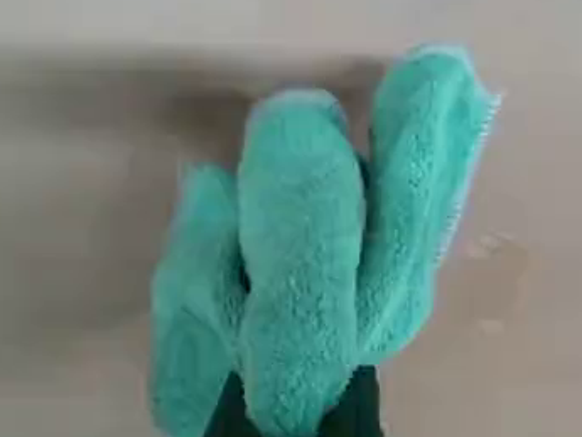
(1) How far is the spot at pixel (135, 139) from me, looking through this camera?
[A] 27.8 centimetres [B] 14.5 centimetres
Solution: A
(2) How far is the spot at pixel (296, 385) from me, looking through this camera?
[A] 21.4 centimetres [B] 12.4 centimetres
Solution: B
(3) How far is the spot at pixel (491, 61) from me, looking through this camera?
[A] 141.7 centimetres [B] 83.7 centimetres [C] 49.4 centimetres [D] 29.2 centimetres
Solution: D
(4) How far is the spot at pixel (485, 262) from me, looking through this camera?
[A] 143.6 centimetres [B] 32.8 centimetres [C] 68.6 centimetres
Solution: B
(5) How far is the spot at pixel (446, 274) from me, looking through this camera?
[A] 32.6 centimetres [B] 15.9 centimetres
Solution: A
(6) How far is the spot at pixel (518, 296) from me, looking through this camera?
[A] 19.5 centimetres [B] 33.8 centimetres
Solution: B
